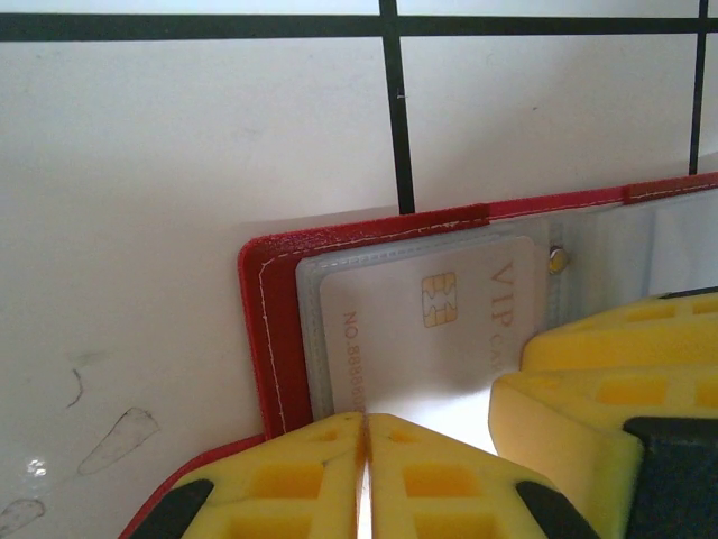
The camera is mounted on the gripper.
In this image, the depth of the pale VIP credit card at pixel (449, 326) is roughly 9.9 cm.
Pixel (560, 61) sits 10.7 cm from the camera.
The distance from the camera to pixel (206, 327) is 8.5 cm.
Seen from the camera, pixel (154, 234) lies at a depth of 7.9 cm.
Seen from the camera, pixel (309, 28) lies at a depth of 8.3 cm.
